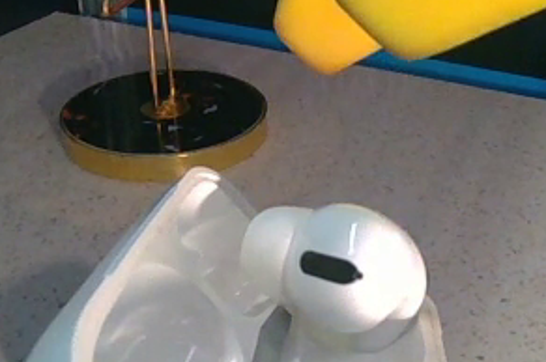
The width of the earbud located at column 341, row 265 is 2.1 centimeters.
